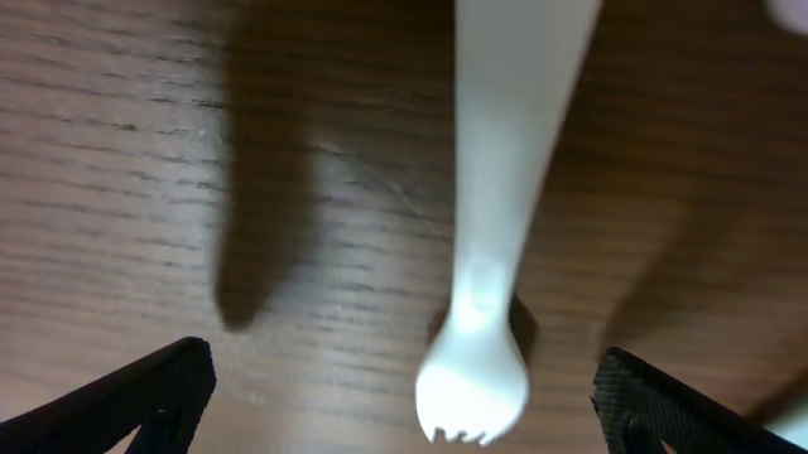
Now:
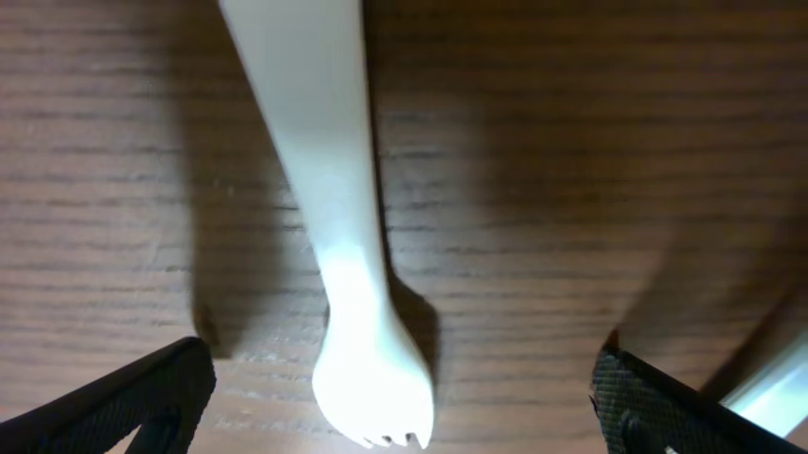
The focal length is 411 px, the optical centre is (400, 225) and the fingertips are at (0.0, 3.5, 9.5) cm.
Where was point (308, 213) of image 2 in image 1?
[463, 220]
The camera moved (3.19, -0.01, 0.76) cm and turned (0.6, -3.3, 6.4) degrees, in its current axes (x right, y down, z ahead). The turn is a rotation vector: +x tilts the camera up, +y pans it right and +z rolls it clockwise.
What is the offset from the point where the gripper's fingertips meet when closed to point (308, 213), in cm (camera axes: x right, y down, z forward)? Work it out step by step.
Same point in image 1: (463, 220)
Lens distortion: small
With the camera's turn undone = (463, 220) rotated by (-0.6, 3.3, -6.4) degrees = (487, 216)
Parallax in x = 487 - 308 = 179 px
Pixels from centre = 487 - 400 = 87 px
Depth = (focal length * move right - pixels from centre * move ahead) / parallax = (411 * 3.19 - 87 * 0.76) / 179 = (1311.09 - 66.12) / 179 = 1244.97 / 179 = 7.0 cm
Right of the camera = (x - centre x) * depth / focal length = (308 - 400) * 7.0 / 411 = -1.6 cm
Down from the camera = (y - centre y) * depth / focal length = (213 - 225) * 7.0 / 411 = -0.2 cm
From the fingertips = (right, down, depth) - fingertips = (-1.6, -0.2, 7.0) - (0.0, 3.5, 9.5) = (-1.6, -3.7, -2.5) cm
Between the fingers? no
